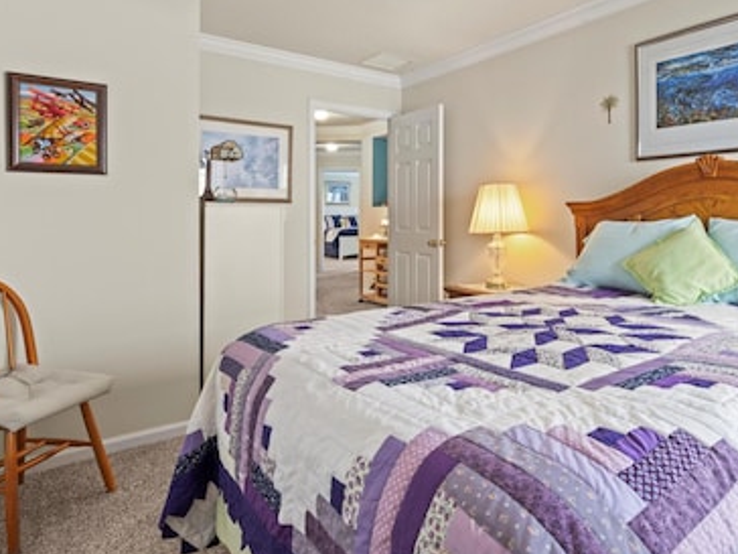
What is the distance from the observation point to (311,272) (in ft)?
14.7

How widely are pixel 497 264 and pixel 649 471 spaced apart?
2810 mm

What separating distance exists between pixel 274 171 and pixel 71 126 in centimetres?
167

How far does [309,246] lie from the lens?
445cm

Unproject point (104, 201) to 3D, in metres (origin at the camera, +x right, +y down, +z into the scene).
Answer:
(-1.25, -0.39, 2.90)

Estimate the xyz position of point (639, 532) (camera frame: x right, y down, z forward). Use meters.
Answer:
(0.40, 0.37, 0.77)

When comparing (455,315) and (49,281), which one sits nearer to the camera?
(455,315)

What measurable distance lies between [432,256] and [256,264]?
1502 mm

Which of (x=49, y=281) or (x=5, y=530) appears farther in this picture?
(x=49, y=281)

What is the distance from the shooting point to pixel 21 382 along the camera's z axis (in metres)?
2.47

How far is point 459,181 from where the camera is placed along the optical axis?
168 inches

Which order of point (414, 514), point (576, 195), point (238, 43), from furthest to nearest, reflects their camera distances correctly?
point (238, 43) > point (576, 195) > point (414, 514)

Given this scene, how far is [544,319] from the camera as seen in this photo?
1923 mm

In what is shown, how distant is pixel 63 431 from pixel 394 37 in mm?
2996

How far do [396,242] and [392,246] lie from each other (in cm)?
7

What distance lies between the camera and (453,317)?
2016mm

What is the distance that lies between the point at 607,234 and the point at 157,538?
228 centimetres

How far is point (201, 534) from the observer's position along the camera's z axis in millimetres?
1952

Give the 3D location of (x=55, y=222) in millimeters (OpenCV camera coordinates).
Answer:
(-1414, -278, 2807)

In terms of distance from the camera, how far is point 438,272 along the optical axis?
4334 mm

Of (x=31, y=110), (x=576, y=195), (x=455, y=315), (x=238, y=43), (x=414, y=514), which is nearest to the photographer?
(x=414, y=514)

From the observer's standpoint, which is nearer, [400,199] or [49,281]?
[49,281]

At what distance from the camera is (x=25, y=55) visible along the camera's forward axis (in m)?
2.67
